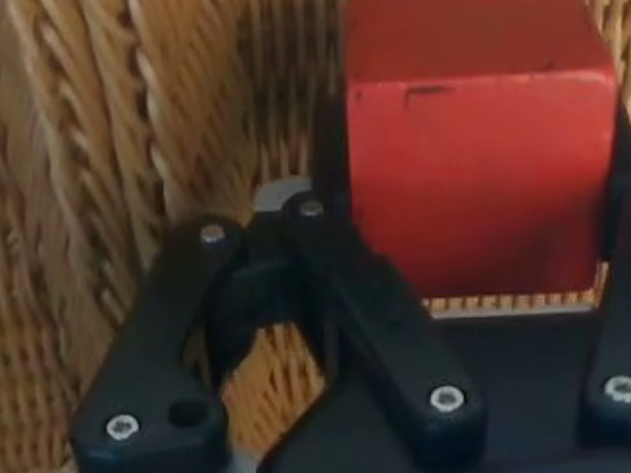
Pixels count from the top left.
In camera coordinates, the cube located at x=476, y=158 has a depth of 19 cm.
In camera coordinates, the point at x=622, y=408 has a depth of 13 cm.
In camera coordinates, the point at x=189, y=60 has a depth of 26 cm.
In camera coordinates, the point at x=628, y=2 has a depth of 31 cm.
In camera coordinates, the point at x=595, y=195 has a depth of 19 cm.
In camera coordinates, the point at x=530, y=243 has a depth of 20 cm.
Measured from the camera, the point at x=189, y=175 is 27 cm away.
